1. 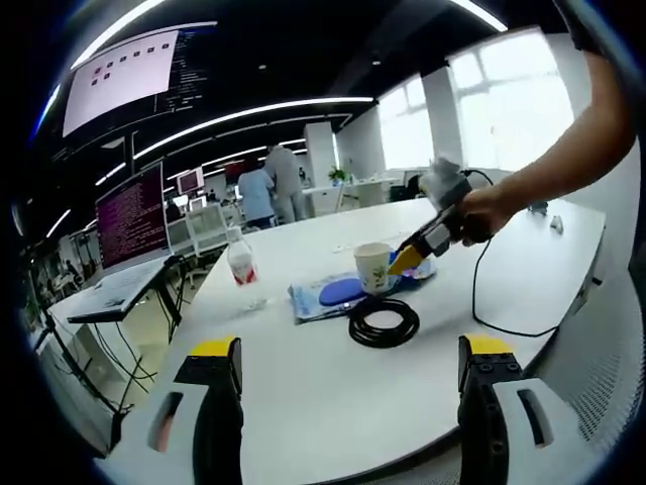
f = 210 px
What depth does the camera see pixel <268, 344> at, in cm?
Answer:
The depth is 32.1 centimetres.
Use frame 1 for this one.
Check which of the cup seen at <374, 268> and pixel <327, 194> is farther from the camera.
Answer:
Pixel <327, 194>.
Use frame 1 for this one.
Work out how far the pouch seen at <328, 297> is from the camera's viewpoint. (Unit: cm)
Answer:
Around 41.6 centimetres.
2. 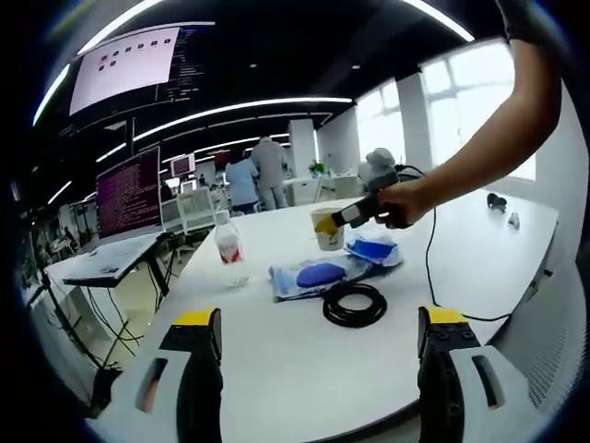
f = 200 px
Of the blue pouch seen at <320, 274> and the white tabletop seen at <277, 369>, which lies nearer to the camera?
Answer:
Closer: the white tabletop
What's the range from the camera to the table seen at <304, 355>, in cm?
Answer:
It's 23.7 centimetres away.
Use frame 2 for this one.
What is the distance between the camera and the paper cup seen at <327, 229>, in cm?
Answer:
It's roughly 37.1 centimetres from the lens.
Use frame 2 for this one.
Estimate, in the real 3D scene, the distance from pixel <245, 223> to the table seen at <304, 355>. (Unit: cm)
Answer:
84.4 centimetres or so.
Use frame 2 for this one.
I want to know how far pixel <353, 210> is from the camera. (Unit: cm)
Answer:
33.5 centimetres.
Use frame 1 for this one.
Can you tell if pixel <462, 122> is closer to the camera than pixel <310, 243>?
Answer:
no
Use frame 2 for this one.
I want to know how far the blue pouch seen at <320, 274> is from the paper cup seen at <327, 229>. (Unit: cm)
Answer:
11.8 centimetres or so.
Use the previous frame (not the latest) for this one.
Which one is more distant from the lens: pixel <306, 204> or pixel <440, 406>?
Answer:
pixel <306, 204>
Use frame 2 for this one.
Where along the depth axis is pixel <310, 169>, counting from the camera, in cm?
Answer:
Maybe 397.4 centimetres.
